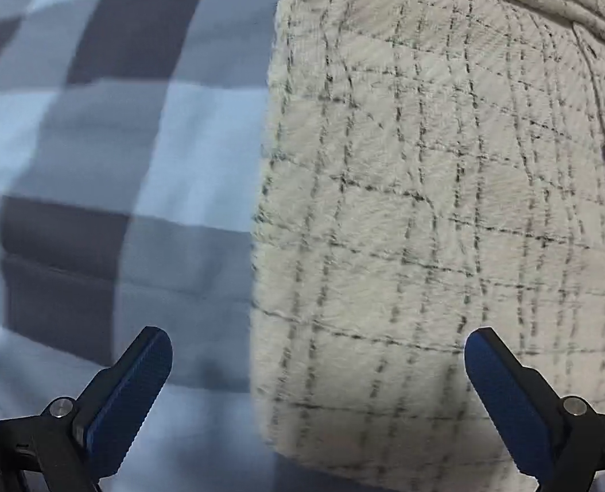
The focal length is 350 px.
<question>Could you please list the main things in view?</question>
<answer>Checked blue fabric, cream cloth, two gripper fingers</answer>
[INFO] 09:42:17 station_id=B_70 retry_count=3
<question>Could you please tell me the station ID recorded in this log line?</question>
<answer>The station ID is B_70.</answer>
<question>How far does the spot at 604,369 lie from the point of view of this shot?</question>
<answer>0.158 metres</answer>
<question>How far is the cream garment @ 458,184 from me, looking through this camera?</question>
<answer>0.165 metres</answer>
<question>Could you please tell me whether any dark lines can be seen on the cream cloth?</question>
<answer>Yes, there are.</answer>
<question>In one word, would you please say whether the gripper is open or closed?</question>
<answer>Open</answer>
